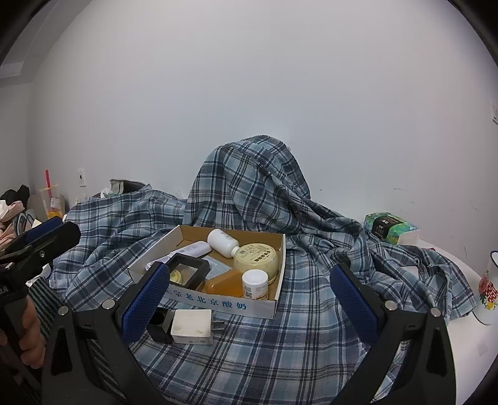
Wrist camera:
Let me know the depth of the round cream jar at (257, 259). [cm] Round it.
around 28 cm
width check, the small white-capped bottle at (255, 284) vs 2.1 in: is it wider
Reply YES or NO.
NO
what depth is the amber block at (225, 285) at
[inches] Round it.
around 10 in
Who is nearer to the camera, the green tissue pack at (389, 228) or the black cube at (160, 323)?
the black cube
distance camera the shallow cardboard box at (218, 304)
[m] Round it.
around 0.23 m
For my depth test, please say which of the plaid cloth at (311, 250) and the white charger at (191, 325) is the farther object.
the plaid cloth
